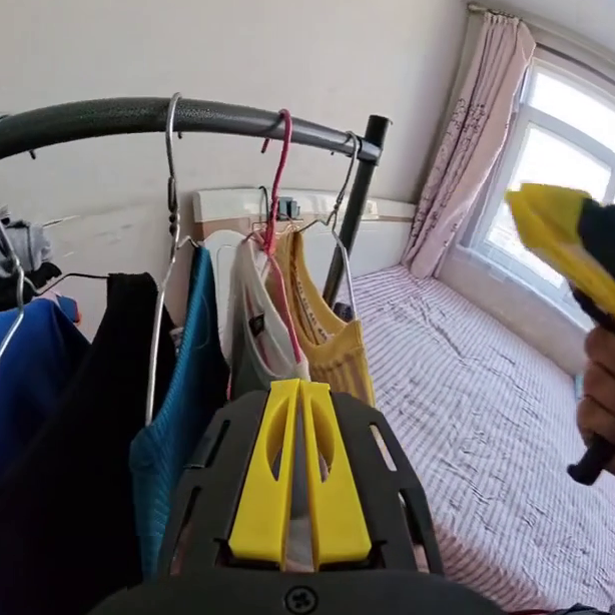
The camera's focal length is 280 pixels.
Q1. Quick one: depth of pixel [542, 370] (m)? Answer in JSON.
A1. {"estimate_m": 1.4}

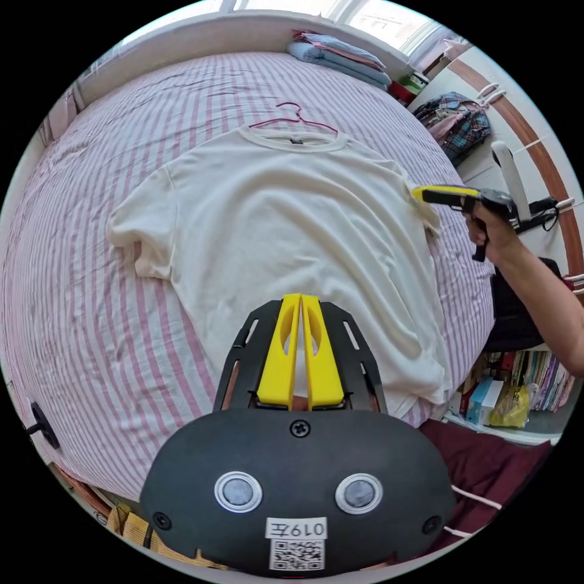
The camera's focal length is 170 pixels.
Q2. Quick one: depth of pixel [238, 193] (m)? Answer in JSON.
A2. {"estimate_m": 0.2}

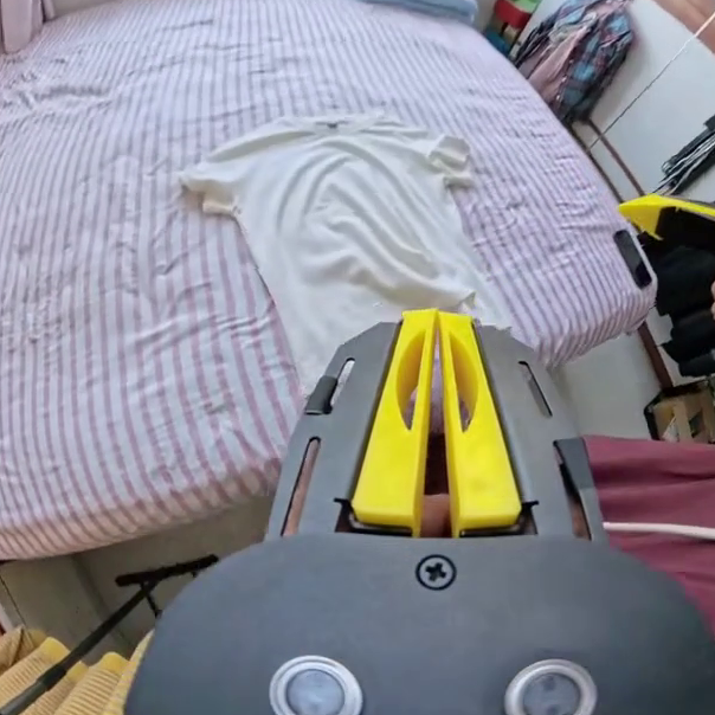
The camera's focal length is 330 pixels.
Q3. Quick one: depth of pixel [245, 205] (m)? Answer in JSON.
A3. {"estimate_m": 0.5}

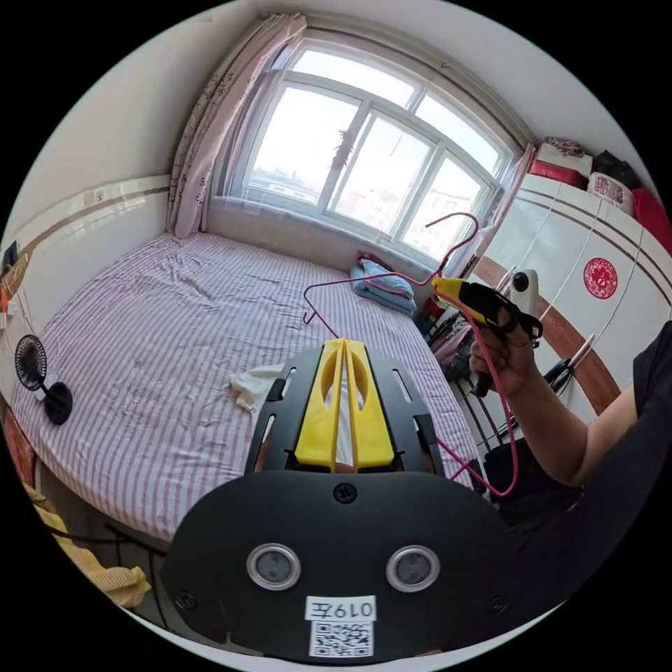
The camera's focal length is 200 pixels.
Q4. Quick one: depth of pixel [290, 184] (m)? Answer in JSON.
A4. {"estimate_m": 1.4}

